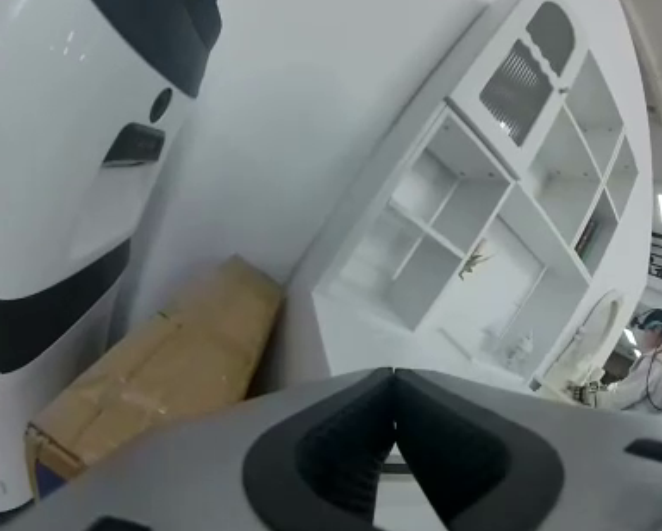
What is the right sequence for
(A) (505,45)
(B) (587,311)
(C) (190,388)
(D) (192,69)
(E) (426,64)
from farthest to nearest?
(B) (587,311), (E) (426,64), (A) (505,45), (D) (192,69), (C) (190,388)

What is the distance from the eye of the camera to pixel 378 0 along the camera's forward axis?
55.5 centimetres

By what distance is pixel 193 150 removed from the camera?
64.6cm

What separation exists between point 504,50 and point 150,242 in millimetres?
1059

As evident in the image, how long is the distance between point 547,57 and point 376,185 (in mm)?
636

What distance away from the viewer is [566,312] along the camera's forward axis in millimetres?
812

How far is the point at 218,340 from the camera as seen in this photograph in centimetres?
38.2

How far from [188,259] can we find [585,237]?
1.475 metres

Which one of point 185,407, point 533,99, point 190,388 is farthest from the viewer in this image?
point 533,99

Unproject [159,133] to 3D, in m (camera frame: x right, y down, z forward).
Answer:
(-0.283, -0.200, 0.368)

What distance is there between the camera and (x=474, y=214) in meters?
0.625

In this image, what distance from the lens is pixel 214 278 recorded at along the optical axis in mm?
531

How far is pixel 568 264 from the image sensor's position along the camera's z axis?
74.9 cm

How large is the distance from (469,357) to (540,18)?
3.608ft

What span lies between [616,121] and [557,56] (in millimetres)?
523

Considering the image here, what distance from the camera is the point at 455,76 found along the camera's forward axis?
468 millimetres

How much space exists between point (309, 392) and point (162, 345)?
0.291m

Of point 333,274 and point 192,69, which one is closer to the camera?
point 192,69

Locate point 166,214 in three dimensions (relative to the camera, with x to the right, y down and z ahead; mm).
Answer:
(-458, -130, 685)

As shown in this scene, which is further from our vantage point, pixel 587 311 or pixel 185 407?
pixel 587 311

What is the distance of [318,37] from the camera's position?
0.583 m

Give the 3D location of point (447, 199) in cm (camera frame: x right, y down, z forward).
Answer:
(37.7, -21.9, 77.7)
